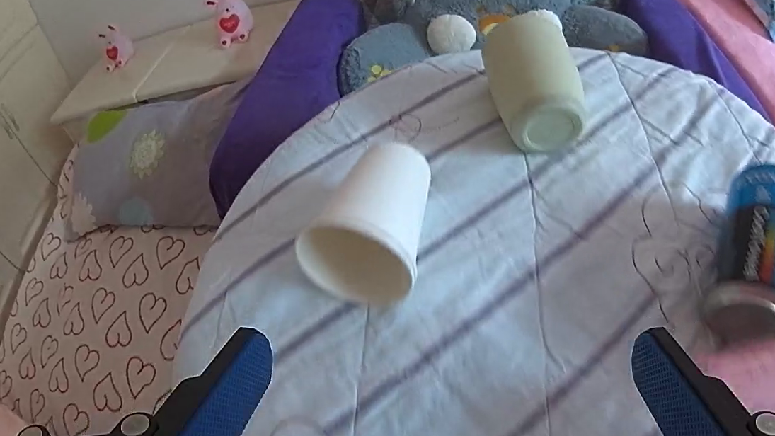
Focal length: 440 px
Leave the leftmost of the two items and take the other. Which one gets taken, the white paper cup at (366,228) or the pale green cup at (533,87)?
The pale green cup.

If the arms must not cross, with one working from the image's left and the other from its right, which object goes to the left arm, the pale green cup at (533,87) or the white paper cup at (366,228)?
The white paper cup.

